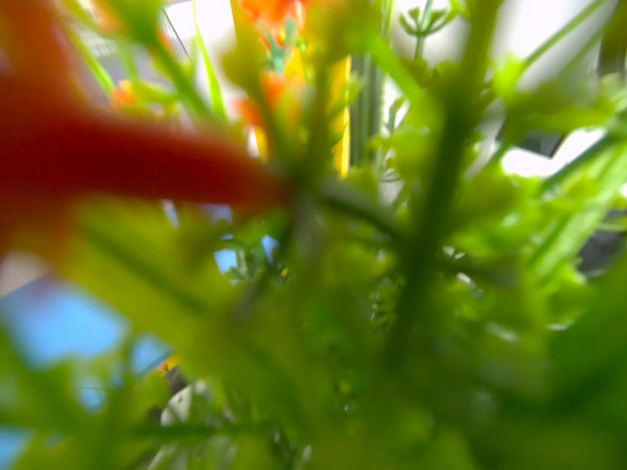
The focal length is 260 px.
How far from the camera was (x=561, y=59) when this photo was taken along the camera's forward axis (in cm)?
7.1

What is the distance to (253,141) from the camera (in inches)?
2.52

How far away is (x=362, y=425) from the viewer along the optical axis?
2.79 inches

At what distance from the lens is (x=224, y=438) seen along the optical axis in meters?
0.10

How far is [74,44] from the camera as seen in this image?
2.35 inches

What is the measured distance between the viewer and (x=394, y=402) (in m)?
0.07

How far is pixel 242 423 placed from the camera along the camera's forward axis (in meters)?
0.07

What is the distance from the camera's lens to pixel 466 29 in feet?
0.18

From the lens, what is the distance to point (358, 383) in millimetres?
80

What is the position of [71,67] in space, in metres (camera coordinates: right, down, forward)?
(-0.054, -0.035, 0.058)

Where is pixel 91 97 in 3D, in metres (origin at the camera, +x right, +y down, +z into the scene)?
(-0.049, -0.029, 0.057)
